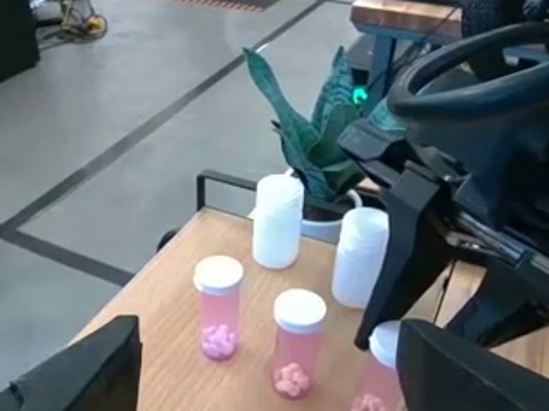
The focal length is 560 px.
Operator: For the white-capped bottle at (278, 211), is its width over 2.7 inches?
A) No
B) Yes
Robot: A
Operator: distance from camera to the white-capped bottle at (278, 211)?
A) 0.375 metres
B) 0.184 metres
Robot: A
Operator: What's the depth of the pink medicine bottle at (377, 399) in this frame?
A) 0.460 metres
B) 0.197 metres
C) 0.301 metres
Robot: C
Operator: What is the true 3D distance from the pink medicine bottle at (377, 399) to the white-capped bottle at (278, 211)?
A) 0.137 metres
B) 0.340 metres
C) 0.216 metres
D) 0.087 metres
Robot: A
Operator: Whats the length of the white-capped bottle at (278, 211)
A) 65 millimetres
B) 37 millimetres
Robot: A
